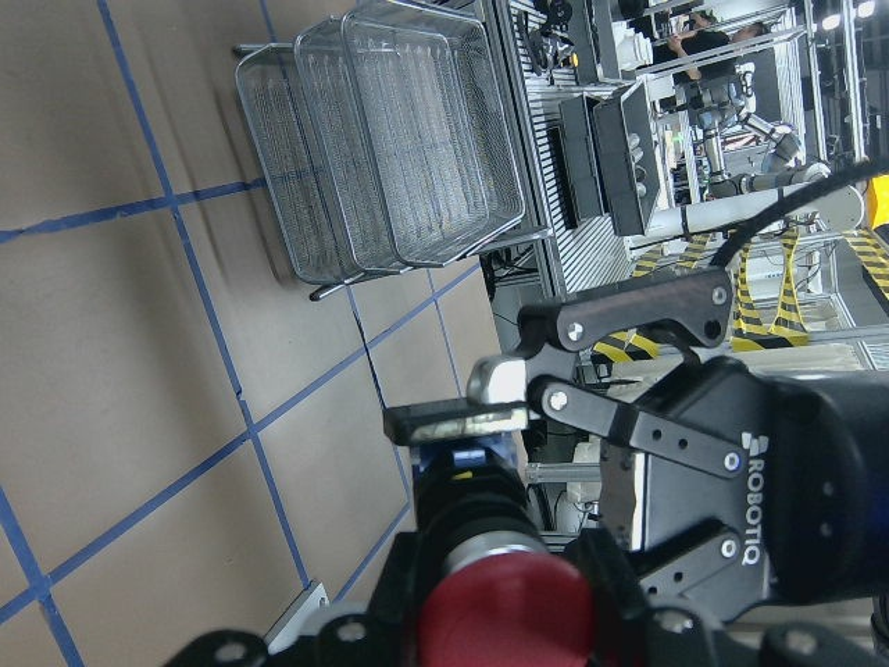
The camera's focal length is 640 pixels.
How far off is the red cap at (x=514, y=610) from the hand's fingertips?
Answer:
3.4cm
